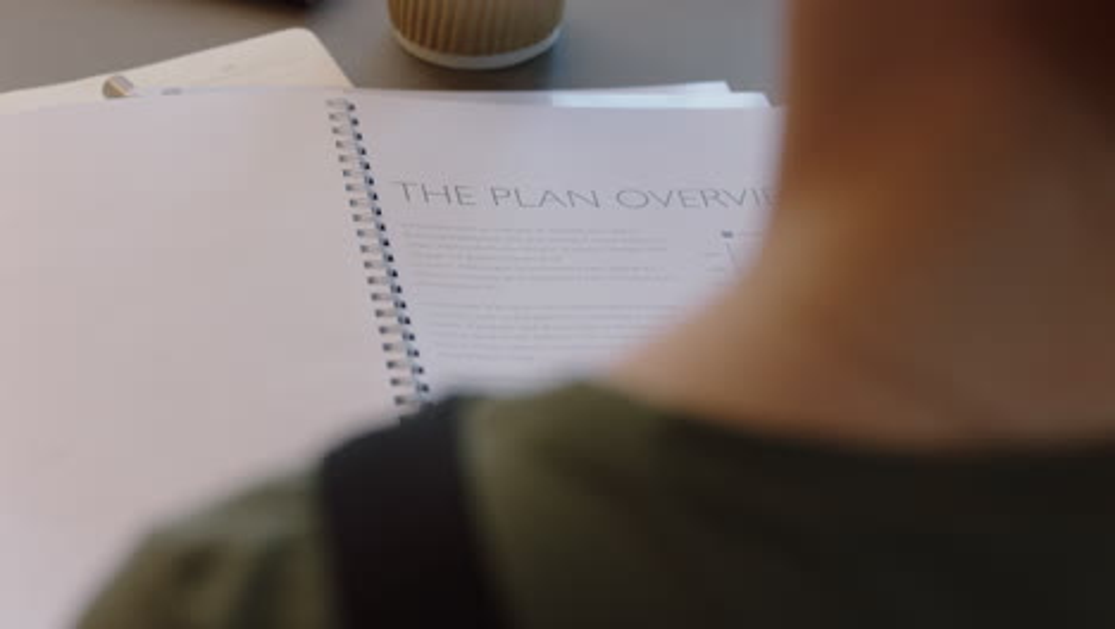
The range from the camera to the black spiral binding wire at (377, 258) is 1.03 meters.
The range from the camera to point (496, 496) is 0.65 meters.
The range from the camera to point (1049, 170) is 0.65 meters.
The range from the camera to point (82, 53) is 1.15 meters.
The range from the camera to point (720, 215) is 1.08 meters.
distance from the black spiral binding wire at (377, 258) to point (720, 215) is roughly 0.16 meters
